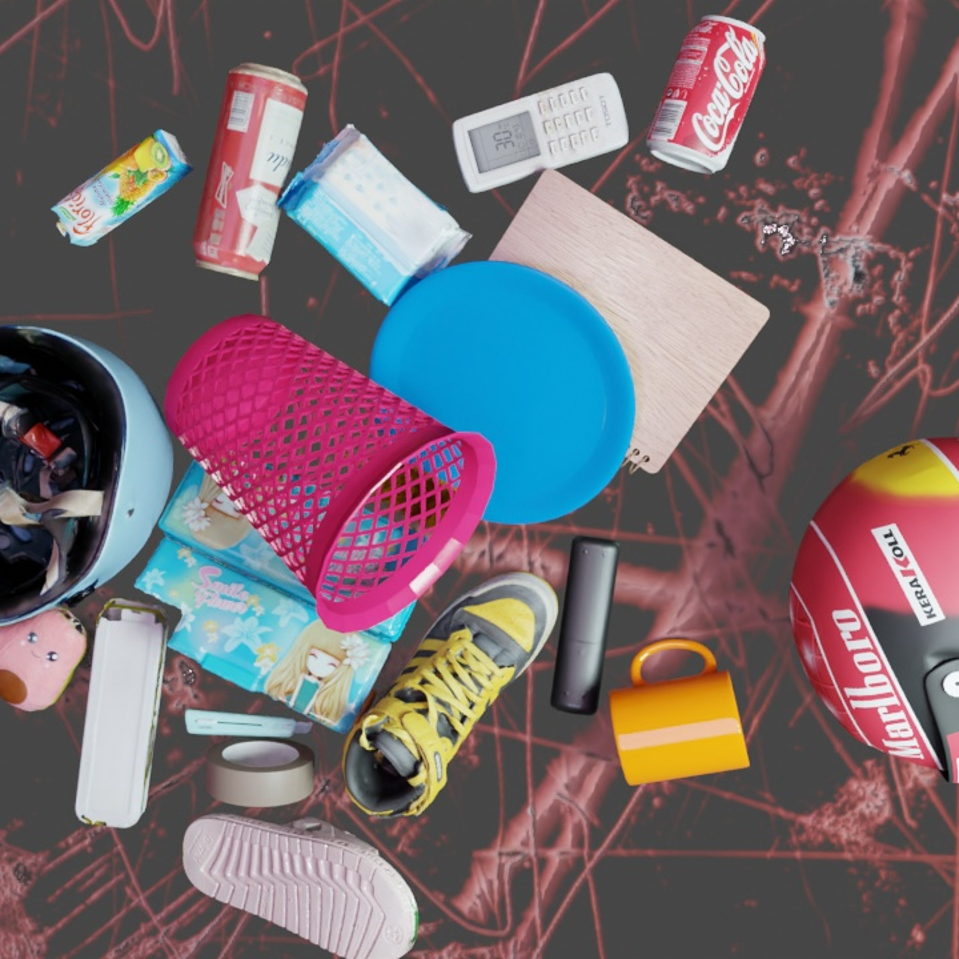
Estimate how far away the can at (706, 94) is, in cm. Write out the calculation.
Opposite edges: (736, 19), (680, 168)
Real size across the view ≈ 12.2 cm
Apparent size = √((736 - 680)² + (168 - 19)²) = 159 px
Focal length ≈ 1220 px
Distance = focal length · real size / apparent size = 1220 · 12.2 / 159 = 93.6 cm
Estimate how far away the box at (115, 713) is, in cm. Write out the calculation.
Opposite edges: (134, 600), (109, 828)
Real size across the view ≈ 21.0 cm
Apparent size = √((134 - 109)² + (828 - 600)²) = 229 px
Distance = focal length · real size / apparent size = 1220 · 21.0 / 229 = 111.9 cm
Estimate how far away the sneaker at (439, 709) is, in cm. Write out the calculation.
Opposite edges: (537, 576), (361, 809)
Real size across the view ≈ 24.0 cm
Apparent size = √((537 - 361)² + (809 - 576)²) = 292 px
Distance = focal length · real size / apparent size = 1220 · 24.0 / 292 = 100.3 cm
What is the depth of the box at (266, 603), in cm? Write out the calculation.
Opposite edges: (158, 521), (382, 664)
Real size across the view ≈ 22.5 cm
Apparent size = √((382 - 158)² + (664 - 521)²) = 266 px
Distance = focal length · real size / apparent size = 1220 · 22.5 / 266 = 103.2 cm
